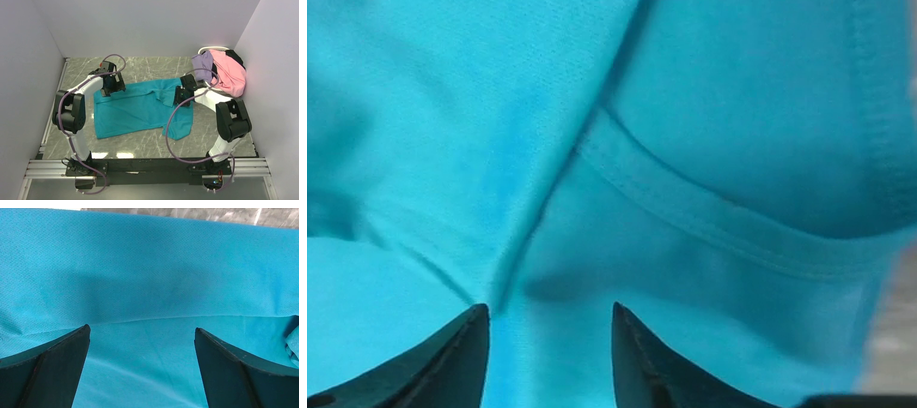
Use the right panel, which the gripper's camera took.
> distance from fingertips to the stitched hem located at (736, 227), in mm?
63
